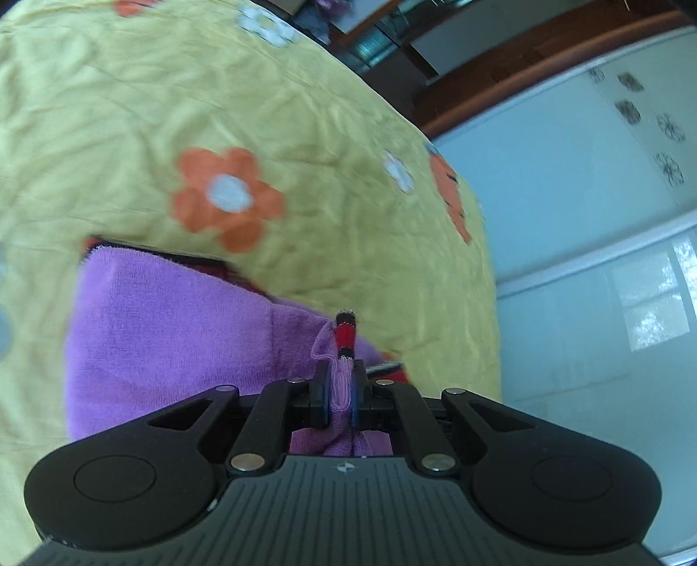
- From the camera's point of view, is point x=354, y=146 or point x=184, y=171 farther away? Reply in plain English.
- My answer is point x=354, y=146.
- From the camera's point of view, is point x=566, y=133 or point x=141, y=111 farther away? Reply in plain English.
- My answer is point x=566, y=133.
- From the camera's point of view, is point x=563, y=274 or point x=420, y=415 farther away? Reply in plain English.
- My answer is point x=563, y=274.
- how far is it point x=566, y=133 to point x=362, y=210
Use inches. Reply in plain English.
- roughly 36.8 in
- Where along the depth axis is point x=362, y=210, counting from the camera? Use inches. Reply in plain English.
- Maybe 13.5 in.
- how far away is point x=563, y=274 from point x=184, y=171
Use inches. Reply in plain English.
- Around 32.0 in, point to point.
